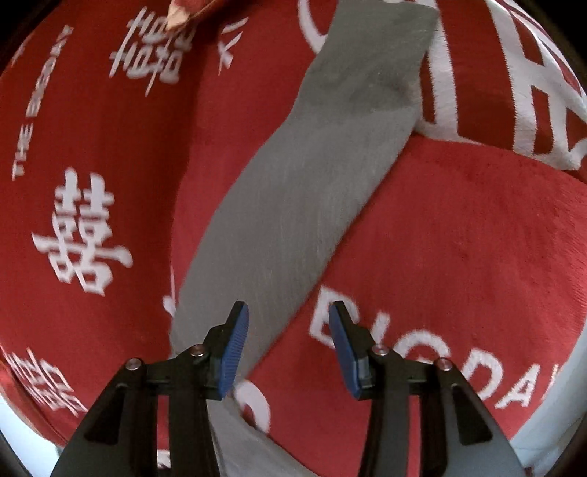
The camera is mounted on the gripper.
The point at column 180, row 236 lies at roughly eleven inches from the camera.
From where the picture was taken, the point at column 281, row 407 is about six inches away.
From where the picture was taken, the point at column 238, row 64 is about eight inches away.
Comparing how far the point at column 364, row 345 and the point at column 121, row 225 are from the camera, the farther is the point at column 121, row 225.
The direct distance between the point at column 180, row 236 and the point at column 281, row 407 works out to ten inches.
